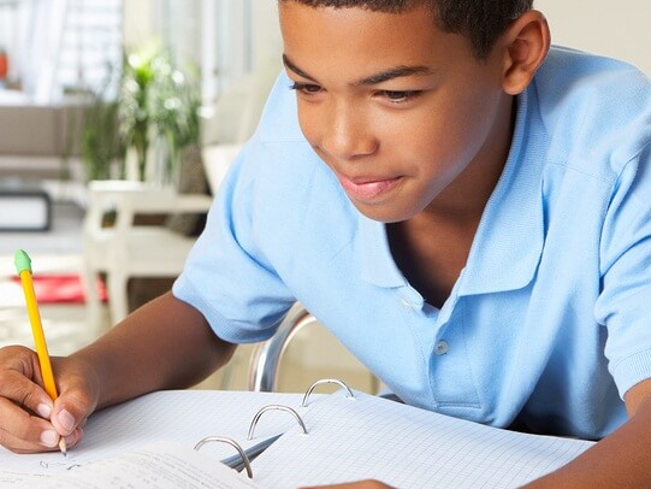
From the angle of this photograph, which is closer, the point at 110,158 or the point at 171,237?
the point at 171,237

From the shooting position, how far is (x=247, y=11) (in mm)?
6294

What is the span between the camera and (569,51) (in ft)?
3.50

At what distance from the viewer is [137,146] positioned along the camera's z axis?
637 centimetres

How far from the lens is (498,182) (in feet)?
3.21

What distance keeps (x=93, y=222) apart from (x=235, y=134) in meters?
0.68

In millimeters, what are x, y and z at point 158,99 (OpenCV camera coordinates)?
(-876, -760, 6379)

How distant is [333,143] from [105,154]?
571cm

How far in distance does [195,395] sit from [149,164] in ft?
21.8

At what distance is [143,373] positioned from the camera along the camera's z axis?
1042 millimetres

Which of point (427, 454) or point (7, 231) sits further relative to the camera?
point (7, 231)

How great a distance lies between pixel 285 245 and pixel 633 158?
0.31 m

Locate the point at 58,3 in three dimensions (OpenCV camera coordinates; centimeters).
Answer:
(-258, -233, 1169)

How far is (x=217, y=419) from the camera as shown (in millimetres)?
942

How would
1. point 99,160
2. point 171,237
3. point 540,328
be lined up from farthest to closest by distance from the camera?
point 99,160
point 171,237
point 540,328

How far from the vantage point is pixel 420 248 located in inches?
41.3

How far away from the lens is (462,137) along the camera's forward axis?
0.88 meters

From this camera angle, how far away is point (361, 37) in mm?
819

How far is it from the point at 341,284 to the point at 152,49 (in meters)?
5.85

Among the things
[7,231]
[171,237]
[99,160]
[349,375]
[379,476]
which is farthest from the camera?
[7,231]

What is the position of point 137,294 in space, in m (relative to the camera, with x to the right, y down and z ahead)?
(-0.70, 0.19, 4.55)

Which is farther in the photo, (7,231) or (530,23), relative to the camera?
(7,231)

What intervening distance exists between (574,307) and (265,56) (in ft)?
15.5
